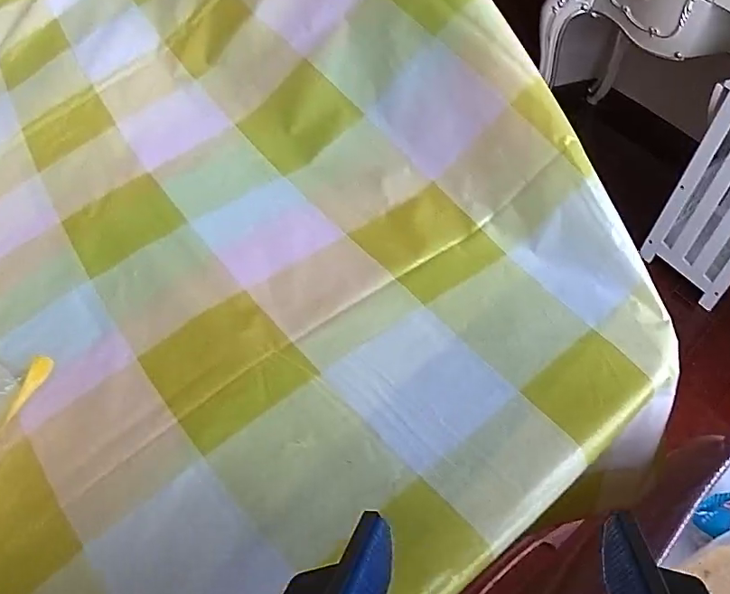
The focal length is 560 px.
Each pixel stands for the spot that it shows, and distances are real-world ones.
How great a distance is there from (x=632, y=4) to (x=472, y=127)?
118.2 cm

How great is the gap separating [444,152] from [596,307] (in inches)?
4.42

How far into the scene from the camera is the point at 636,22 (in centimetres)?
111.9

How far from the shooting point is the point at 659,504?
25.4cm

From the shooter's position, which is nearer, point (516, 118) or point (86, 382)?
point (86, 382)

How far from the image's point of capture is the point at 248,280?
247 millimetres

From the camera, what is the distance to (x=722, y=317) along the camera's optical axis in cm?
111.9

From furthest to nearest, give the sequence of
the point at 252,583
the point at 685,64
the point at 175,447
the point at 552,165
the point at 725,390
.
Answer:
the point at 685,64
the point at 725,390
the point at 552,165
the point at 175,447
the point at 252,583

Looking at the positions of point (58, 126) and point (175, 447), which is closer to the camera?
point (175, 447)

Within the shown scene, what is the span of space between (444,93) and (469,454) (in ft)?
0.606

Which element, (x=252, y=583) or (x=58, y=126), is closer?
(x=252, y=583)

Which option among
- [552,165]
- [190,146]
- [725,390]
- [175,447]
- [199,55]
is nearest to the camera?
[175,447]

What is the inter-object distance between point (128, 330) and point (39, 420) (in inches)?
2.16

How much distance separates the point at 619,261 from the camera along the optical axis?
256 mm

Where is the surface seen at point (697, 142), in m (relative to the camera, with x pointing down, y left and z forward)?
(-0.543, -1.023, 1.519)

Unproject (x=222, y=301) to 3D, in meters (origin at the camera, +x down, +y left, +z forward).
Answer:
(0.000, 0.062, 0.238)

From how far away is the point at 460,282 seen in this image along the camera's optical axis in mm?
255

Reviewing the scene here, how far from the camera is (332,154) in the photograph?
0.300 m

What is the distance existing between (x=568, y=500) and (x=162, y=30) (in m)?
0.411

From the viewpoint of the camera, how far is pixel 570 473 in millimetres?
198

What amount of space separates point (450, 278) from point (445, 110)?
93 millimetres

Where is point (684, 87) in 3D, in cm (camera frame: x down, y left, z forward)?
(-72.0, -96.2, 148.7)

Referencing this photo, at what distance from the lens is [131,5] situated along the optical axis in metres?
0.363
